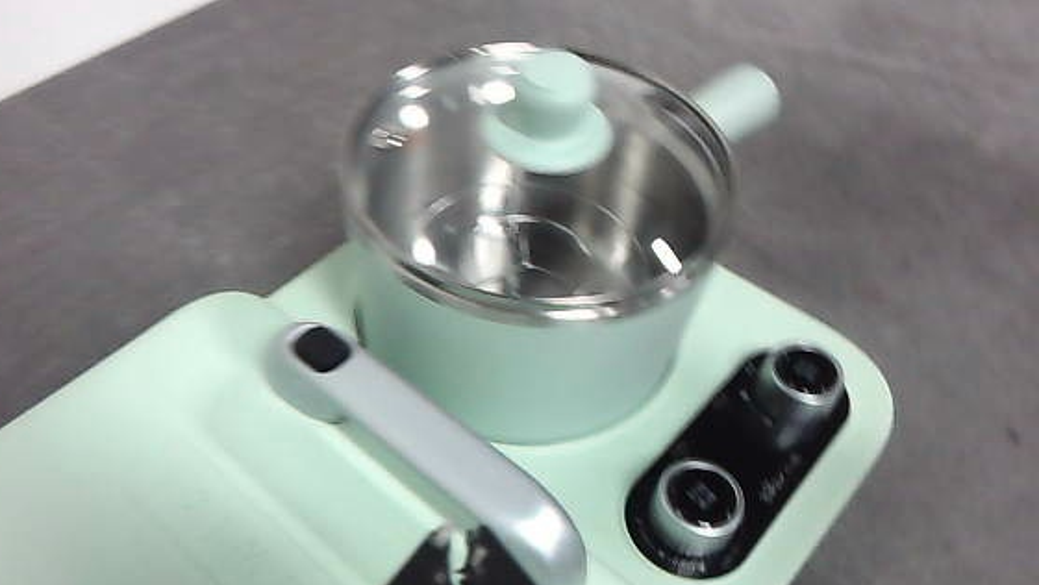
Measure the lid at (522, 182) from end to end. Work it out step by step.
True size: about 15.1 cm
Edge pixels: (350, 148), (726, 223)
Size in pixels = sqrt((726 - 350)^2 + (223 - 148)^2) = 383 px
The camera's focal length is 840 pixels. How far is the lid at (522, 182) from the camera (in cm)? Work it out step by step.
Distance = focal length * true size / size in pixels = 840 * 15.1 / 383 = 33.1 cm
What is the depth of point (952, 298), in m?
0.50
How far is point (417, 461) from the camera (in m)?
0.28
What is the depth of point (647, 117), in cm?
38.0
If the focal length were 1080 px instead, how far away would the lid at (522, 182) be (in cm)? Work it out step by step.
Distance = focal length * true size / size in pixels = 1080 * 15.1 / 383 = 42.6 cm
